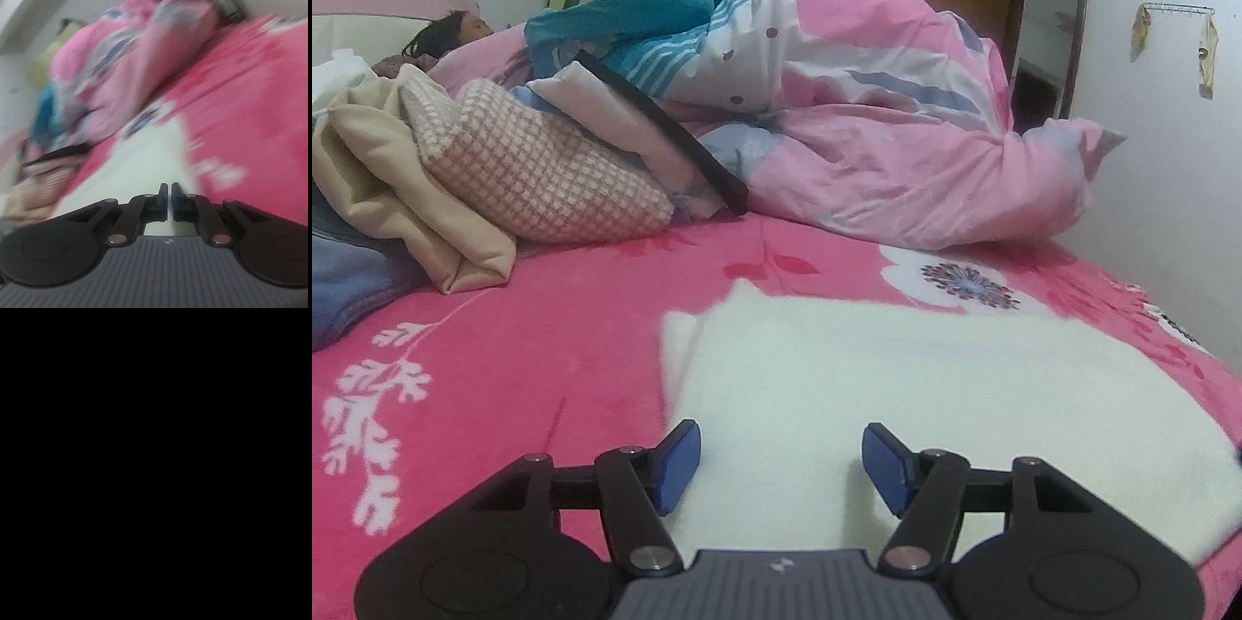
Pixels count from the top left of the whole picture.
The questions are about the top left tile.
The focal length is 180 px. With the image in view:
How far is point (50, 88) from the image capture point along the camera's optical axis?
893 millimetres

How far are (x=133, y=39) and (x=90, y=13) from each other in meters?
2.345

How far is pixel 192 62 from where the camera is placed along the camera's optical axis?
0.602 m

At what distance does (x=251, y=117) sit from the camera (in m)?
0.187

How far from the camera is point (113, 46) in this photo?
2.090 feet

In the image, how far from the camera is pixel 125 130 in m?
0.554

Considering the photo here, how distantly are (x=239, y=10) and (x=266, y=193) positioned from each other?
7.127 feet

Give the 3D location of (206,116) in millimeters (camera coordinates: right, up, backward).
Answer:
(82, 59, -266)

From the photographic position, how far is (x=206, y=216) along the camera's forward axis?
0.236ft

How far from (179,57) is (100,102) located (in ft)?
1.235

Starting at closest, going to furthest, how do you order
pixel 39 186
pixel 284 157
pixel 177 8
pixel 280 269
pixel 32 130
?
pixel 280 269 < pixel 284 157 < pixel 177 8 < pixel 39 186 < pixel 32 130

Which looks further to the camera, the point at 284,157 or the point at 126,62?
the point at 126,62

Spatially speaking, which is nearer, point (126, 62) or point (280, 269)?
point (280, 269)

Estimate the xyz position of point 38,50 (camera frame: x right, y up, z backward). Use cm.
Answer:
(-208.8, 176.2, -217.9)

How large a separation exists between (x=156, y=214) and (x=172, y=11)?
0.679 meters

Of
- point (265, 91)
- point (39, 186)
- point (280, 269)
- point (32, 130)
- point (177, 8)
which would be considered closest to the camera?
point (280, 269)

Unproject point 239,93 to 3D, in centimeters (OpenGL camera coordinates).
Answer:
(13.5, 9.7, -24.6)

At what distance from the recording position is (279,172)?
0.380 feet

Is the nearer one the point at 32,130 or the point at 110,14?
the point at 110,14

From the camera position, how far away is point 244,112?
0.203 m

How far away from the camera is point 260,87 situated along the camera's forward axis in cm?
21.5

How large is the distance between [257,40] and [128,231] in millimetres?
554

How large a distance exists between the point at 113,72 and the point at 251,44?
1.708 feet
